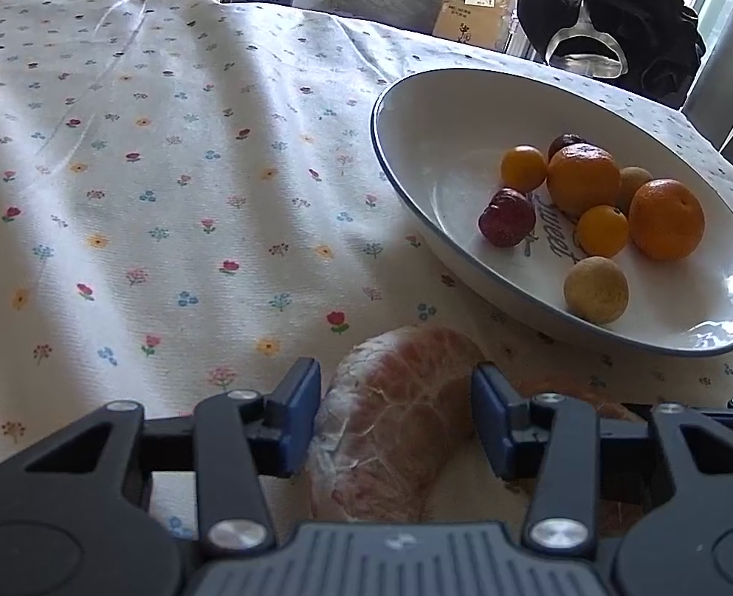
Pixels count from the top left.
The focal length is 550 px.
Let me know the depth of the surface at (441, 386). (Unit: centimetres) Answer in JSON. Answer: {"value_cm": 14.9}
I need to know which is nearer the camera, the surface at (221, 122) or the surface at (413, 358). Answer in JSON. Answer: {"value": "surface at (413, 358)"}
Is distance camera to the surface at (569, 450) smaller than 3 cm? Answer in JSON. Answer: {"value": false}
At what distance from the camera does the surface at (728, 142) appear, in centimetres? Answer in JSON. Answer: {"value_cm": 105.9}
